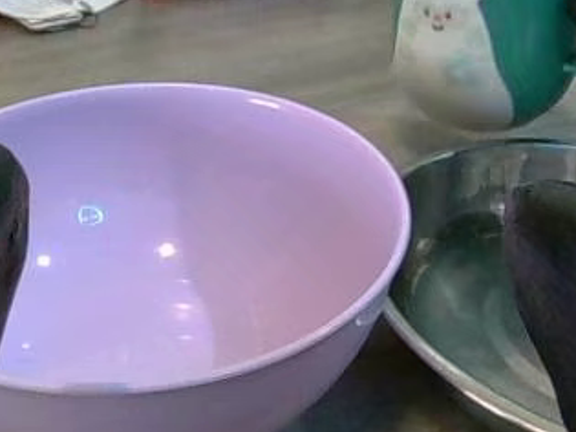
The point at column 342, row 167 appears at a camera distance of 223 mm.
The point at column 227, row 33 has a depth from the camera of 493 mm.
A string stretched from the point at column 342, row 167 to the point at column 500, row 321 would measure 74 mm.
